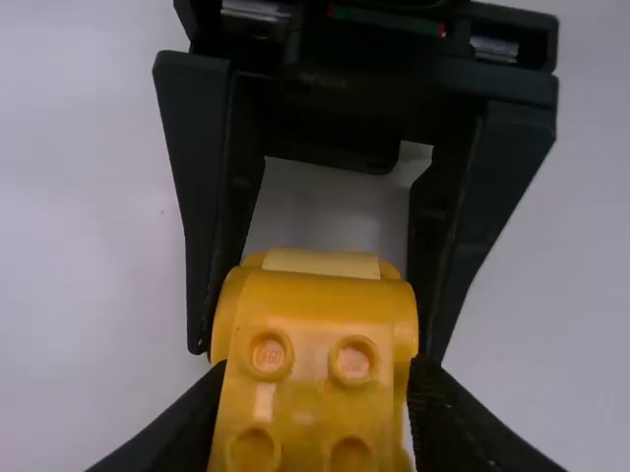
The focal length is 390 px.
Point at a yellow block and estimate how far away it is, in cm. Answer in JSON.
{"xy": [318, 346], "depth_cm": 8.2}
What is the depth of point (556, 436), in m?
0.119
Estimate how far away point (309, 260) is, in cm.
10.4
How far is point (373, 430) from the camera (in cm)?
7.6
